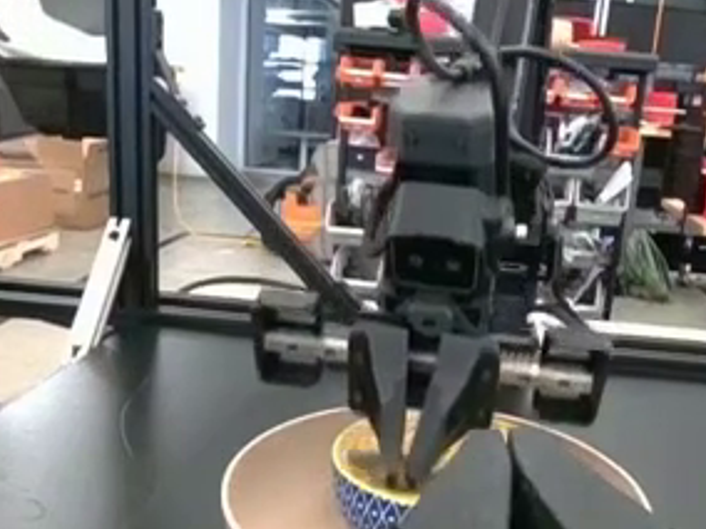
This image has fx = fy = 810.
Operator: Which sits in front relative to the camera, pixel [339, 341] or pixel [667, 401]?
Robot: Pixel [339, 341]
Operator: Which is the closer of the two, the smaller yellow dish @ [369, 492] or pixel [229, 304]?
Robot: The smaller yellow dish @ [369, 492]
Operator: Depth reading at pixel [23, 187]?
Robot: 146.5 inches
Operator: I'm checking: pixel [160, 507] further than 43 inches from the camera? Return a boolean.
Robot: False
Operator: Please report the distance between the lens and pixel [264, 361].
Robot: 17.2 inches
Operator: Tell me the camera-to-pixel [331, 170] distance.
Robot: 94.3 inches
